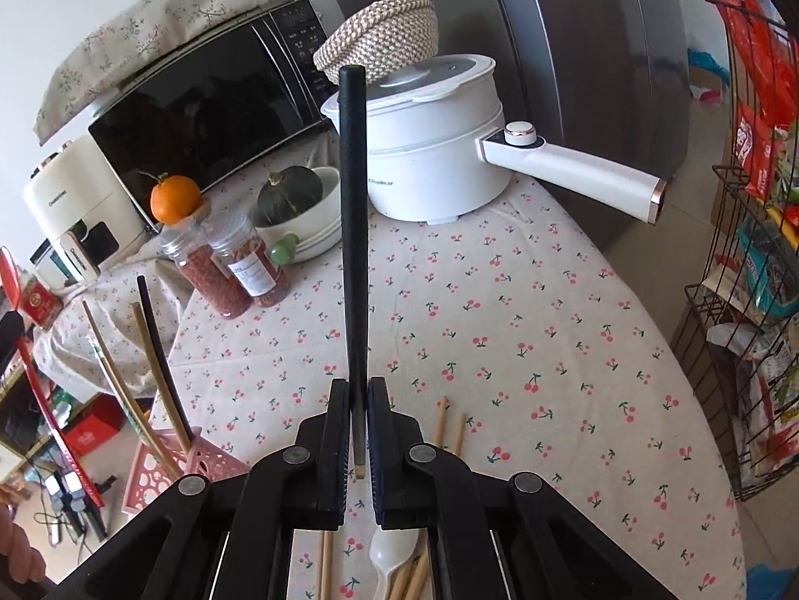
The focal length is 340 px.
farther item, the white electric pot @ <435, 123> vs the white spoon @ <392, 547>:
the white electric pot
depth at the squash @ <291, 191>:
43.8 cm
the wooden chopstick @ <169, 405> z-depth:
17.4 cm
